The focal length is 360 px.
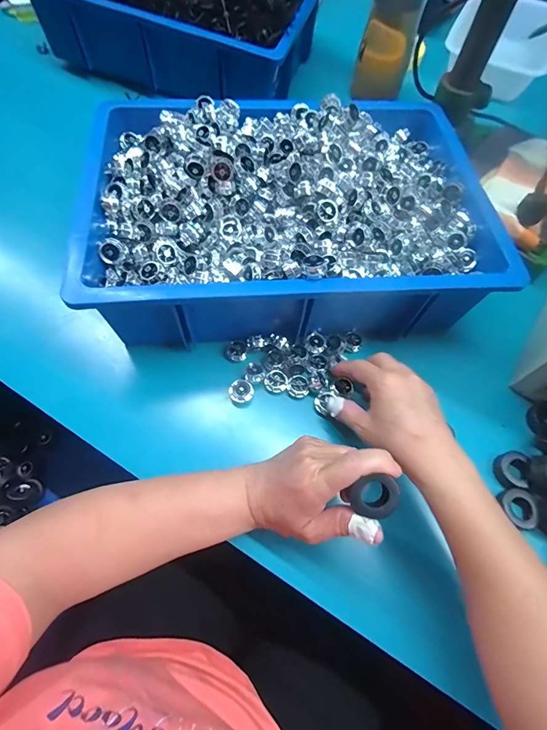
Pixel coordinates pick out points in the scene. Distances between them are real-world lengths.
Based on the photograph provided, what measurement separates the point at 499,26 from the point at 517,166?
0.567ft

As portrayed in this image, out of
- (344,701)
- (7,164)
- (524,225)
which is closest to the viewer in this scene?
(344,701)

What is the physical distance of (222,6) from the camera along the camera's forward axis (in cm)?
55.7

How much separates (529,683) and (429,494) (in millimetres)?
121

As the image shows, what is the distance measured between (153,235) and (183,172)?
3.34 inches

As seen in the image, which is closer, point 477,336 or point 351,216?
point 351,216

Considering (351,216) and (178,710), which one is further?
(351,216)

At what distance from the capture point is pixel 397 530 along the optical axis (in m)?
0.38

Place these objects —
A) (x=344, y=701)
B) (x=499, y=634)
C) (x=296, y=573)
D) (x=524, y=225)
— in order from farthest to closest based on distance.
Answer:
1. (x=524, y=225)
2. (x=344, y=701)
3. (x=296, y=573)
4. (x=499, y=634)

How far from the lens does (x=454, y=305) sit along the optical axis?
0.40m

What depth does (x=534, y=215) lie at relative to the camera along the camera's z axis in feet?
1.53

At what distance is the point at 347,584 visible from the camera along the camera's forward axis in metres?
0.35

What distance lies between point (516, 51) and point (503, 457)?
2.477ft

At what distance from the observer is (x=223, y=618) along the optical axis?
0.51 metres

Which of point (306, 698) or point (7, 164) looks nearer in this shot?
point (306, 698)

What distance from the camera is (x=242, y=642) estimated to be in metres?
0.49

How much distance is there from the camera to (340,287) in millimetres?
347

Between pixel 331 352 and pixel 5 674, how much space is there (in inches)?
14.89

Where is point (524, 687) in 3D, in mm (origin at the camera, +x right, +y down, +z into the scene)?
(161, 206, 230)

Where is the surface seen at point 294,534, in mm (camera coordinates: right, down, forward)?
(17, 136, 289)

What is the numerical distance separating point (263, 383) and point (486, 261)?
296 millimetres

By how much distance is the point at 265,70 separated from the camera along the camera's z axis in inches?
22.55

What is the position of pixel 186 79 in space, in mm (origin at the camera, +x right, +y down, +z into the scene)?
(-150, -491, 621)
